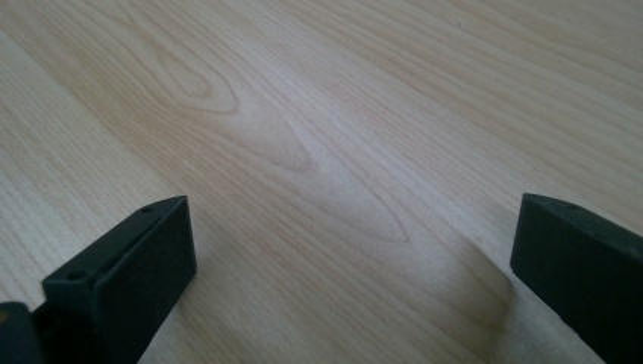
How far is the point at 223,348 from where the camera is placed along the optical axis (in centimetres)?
8.7

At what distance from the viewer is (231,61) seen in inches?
5.27

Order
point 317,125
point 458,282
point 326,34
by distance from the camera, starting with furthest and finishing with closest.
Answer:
point 326,34 → point 317,125 → point 458,282

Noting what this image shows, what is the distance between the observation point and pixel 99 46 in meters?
0.135

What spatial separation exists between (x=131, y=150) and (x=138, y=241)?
63 millimetres

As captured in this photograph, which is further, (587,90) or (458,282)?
(587,90)

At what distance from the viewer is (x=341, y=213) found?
106 mm

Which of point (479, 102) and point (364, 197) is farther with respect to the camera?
point (479, 102)

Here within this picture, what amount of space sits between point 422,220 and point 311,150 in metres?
0.044

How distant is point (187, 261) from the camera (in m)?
0.083

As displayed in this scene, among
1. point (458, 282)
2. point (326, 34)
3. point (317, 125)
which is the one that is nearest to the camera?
point (458, 282)

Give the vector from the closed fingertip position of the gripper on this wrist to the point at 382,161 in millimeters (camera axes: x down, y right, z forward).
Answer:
(-16, 13, 3)

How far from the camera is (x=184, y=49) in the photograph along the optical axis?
0.446ft

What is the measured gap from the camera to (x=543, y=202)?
78 millimetres

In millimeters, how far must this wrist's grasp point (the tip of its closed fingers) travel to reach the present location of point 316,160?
19

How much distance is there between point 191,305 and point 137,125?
0.068 meters

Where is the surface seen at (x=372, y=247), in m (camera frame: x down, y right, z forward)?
(0.020, 0.016, 0.101)

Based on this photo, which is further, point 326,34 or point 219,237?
point 326,34

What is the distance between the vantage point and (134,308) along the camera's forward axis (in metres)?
0.061

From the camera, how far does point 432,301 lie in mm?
95

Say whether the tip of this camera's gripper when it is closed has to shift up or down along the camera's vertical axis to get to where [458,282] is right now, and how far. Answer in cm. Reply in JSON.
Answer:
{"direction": "down", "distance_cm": 2.2}

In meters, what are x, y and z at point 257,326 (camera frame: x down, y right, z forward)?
(0.039, -0.017, 0.090)

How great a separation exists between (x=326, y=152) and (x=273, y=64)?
0.047 metres

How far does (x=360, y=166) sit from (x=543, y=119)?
0.078 metres

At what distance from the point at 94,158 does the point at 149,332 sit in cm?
7.3

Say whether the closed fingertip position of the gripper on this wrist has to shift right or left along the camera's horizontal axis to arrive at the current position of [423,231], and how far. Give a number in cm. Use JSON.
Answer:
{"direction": "right", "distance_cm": 2.4}

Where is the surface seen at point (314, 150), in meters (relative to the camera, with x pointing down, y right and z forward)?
(-0.011, -0.002, 0.116)
